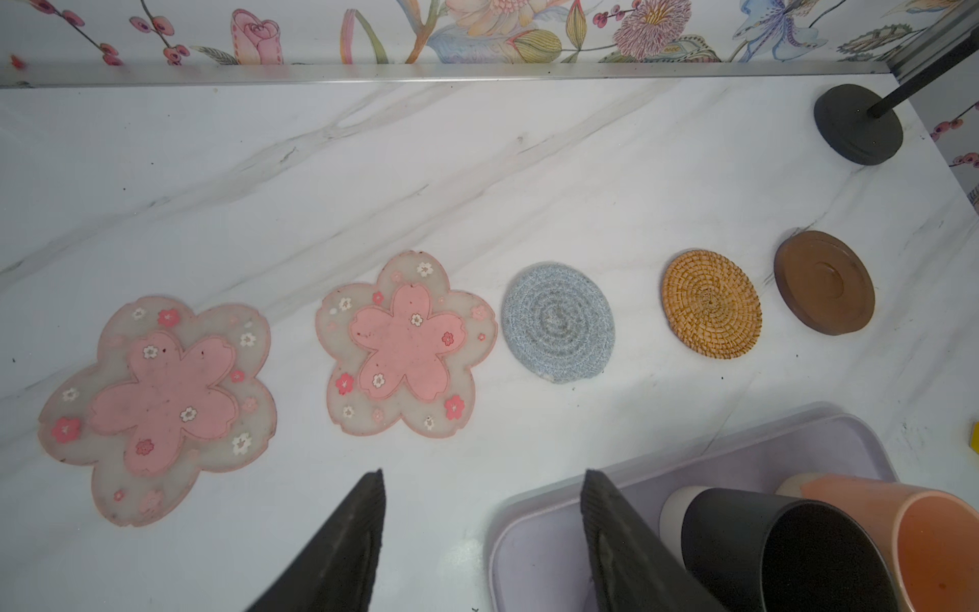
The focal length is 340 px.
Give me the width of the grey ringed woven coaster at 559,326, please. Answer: 106 mm wide.
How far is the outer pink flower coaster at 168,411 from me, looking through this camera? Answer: It's about 257 mm away.
